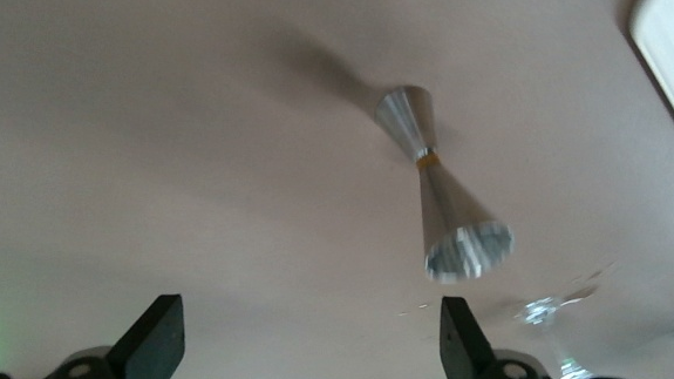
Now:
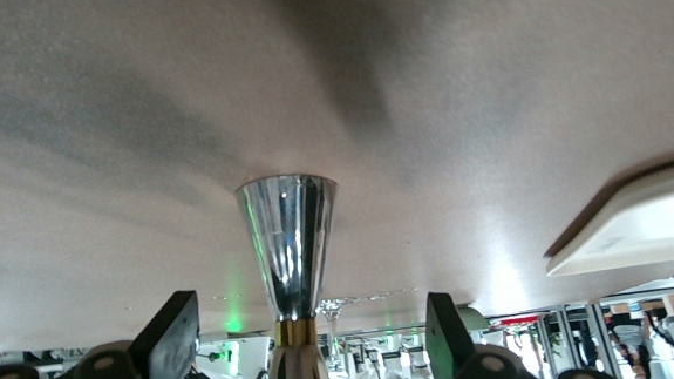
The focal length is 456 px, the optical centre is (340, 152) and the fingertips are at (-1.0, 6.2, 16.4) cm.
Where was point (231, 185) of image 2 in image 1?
[370, 112]
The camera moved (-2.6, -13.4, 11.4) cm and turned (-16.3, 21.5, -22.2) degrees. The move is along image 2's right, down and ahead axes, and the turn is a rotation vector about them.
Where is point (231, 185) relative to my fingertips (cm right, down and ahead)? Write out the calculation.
Same point in image 1: (370, 112)
Lens distortion: small
With the camera's turn undone = (370, 112) rotated by (16.3, -21.5, 22.2) degrees = (236, -48)
Parallax in y = -48 - 185 = -233 px
Pixels from centre = -48 - 152 = -200 px
Depth = (focal length * move down - pixels from centre * move ahead) / parallax = (456 * (-13.4) - (-200) * 11.4) / (-233) = (-6110.4 - (-2280)) / (-233) = -3830.4 / (-233) = 16.4 cm
Right of the camera = (x - centre x) * depth / focal length = (231 - 340) * 16.4 / 456 = -3.9 cm
Down from the camera = (y - centre y) * depth / focal length = (185 - 152) * 16.4 / 456 = 1.2 cm
From the fingertips = (right, down, depth) - fingertips = (-3.9, 1.2, 16.4) - (-1.0, 6.2, 16.4) = (-2.9, -5.0, 0.0) cm
Would the fingertips close on that exact spot? no
